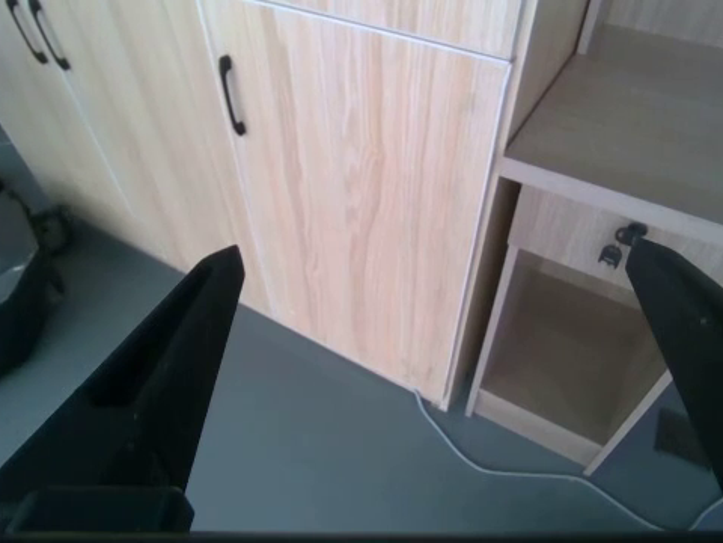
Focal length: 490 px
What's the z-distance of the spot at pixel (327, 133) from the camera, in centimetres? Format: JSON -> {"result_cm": 71.2}
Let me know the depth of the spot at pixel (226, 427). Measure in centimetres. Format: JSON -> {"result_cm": 111.8}
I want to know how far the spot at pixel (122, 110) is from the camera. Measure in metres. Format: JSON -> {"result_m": 0.955}
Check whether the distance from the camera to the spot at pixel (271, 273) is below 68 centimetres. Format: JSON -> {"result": false}
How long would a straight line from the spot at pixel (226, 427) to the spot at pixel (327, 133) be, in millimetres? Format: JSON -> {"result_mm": 730}
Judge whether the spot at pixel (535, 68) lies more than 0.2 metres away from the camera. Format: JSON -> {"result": true}
